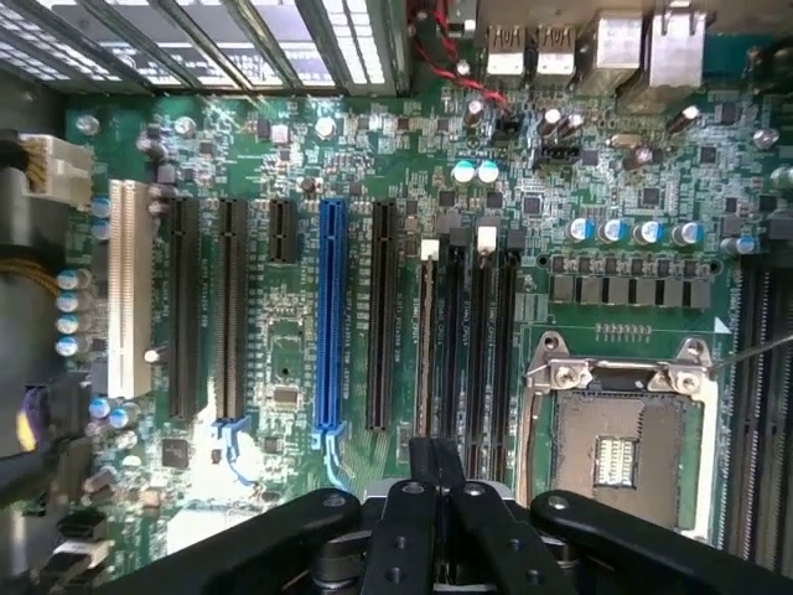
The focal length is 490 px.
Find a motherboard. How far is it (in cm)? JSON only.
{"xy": [340, 279], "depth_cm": 19.2}
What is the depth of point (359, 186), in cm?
19.5
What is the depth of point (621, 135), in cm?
18.7
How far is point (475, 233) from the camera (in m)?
0.19
